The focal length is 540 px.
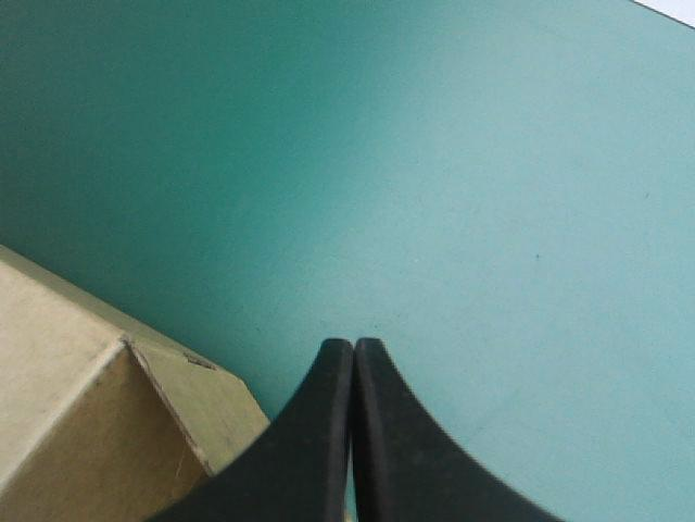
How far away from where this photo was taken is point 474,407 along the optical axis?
1.094ft

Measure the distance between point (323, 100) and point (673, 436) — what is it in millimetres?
314

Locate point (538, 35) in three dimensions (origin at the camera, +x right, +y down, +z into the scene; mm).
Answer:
(142, -149, 401)

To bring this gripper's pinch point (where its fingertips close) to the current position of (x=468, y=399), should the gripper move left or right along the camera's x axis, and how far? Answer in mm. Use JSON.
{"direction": "right", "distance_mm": 75}

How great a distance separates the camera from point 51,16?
16.62 inches

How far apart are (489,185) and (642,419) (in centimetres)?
17.2

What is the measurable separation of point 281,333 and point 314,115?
0.517ft

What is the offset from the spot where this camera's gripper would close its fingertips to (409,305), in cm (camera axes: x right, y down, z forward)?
(4.0, 1.3, 23.0)

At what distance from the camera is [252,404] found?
1.049 ft

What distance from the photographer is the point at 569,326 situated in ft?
1.13

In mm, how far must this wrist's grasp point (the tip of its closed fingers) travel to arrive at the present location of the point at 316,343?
230

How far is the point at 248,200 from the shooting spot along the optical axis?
375mm

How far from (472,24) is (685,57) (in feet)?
0.51

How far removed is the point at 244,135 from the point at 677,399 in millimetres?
330

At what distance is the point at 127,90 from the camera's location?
40.2 centimetres

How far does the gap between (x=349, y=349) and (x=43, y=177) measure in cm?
35.5

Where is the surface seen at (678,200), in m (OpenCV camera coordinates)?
(0.223, -0.024, 0.364)

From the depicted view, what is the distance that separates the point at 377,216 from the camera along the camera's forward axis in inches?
14.52

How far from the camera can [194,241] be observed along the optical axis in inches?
14.53

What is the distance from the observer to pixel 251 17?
16.32 inches

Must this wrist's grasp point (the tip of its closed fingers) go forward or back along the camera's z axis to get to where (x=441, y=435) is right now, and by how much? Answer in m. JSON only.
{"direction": "back", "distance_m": 0.041}

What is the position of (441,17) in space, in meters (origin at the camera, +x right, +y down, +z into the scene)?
(0.072, -0.165, 0.408)
